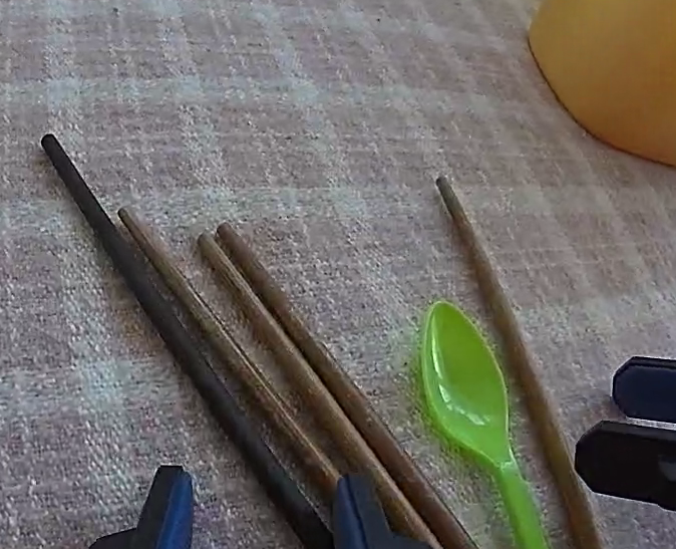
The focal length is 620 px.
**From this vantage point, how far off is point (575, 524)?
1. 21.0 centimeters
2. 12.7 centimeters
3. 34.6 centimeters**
2. 12.7 centimeters

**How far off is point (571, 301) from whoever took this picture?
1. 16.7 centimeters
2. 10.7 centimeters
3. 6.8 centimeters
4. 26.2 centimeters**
1. 16.7 centimeters

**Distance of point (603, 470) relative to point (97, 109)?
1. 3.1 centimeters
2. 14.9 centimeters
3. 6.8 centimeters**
2. 14.9 centimeters

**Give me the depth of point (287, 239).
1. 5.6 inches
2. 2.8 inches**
1. 5.6 inches

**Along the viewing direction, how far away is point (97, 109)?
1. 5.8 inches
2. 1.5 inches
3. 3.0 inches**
1. 5.8 inches

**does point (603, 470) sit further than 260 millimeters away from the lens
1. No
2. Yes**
1. No

